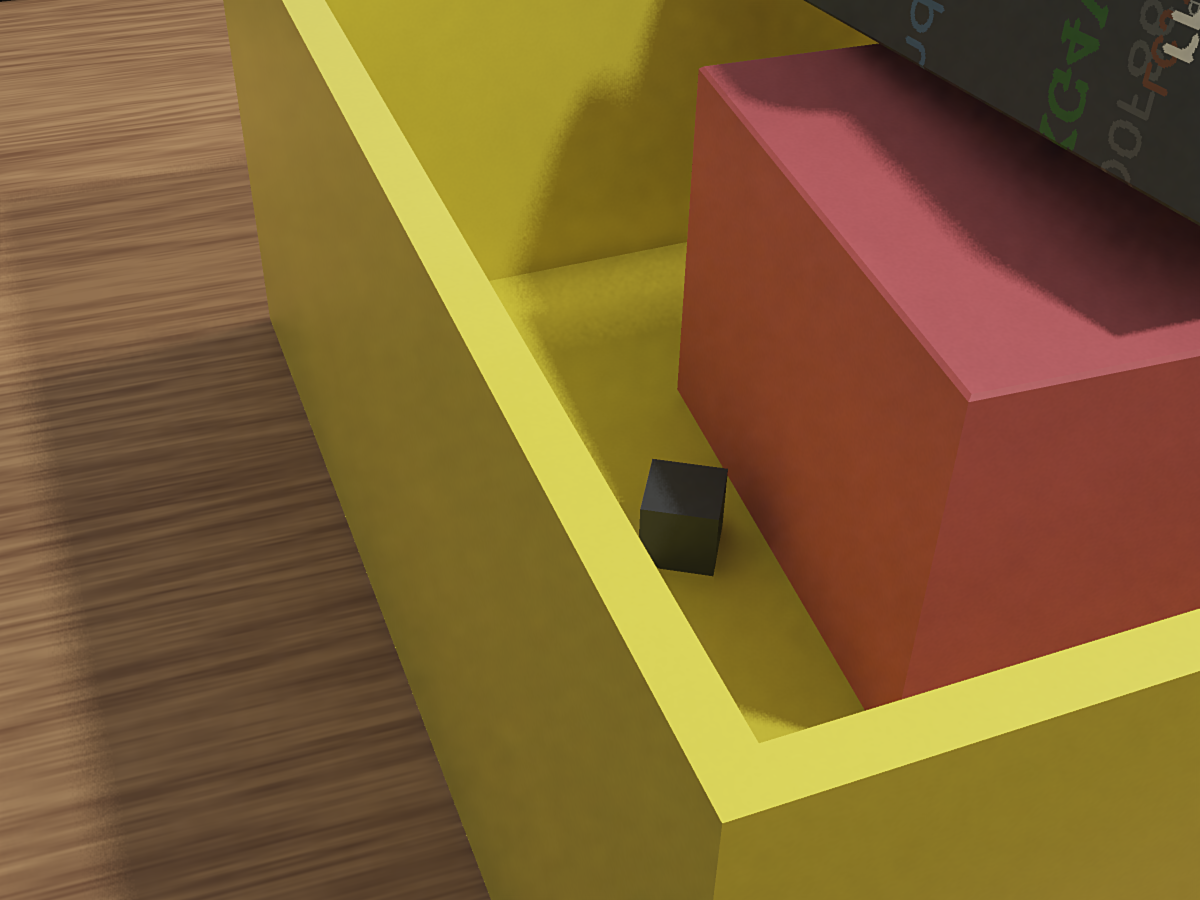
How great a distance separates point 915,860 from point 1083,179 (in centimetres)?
17.0

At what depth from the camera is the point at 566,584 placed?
166 millimetres

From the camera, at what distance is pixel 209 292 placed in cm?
40.4

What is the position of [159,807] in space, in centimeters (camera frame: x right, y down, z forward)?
(-8.1, 6.5, 27.8)

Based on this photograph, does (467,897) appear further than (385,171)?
Yes

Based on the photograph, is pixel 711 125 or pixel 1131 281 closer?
pixel 1131 281

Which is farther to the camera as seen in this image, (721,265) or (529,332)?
(529,332)

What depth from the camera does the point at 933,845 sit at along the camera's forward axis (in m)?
0.150

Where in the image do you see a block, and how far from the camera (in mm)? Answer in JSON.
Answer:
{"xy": [683, 516], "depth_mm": 312}

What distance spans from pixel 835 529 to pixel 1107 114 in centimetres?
9.1

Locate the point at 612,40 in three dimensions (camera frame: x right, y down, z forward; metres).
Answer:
(0.003, -0.101, 0.373)

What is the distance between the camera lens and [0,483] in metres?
0.345

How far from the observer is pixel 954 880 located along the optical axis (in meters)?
0.157

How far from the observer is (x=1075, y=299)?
25.2 cm

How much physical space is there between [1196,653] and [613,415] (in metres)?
0.221

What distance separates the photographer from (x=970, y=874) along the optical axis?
157 mm

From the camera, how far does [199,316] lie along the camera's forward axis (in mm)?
396

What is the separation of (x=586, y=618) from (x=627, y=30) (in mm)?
244
